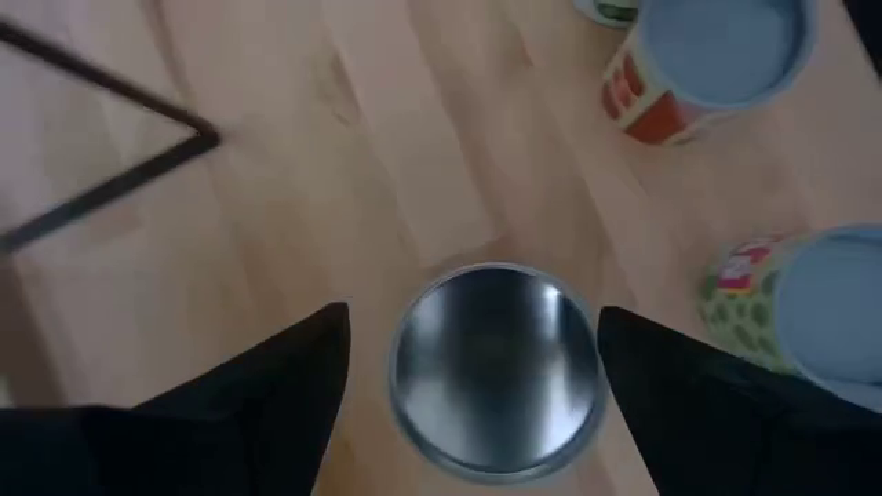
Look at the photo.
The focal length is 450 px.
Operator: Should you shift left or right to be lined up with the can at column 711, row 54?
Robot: Right
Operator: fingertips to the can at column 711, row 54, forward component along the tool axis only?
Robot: Roughly 9.3 centimeters
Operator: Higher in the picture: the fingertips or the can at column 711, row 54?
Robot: The can at column 711, row 54
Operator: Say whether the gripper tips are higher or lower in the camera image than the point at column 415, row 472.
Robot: Higher
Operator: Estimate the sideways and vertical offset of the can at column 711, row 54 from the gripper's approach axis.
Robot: Right: 9.4 centimeters / up: 6.9 centimeters
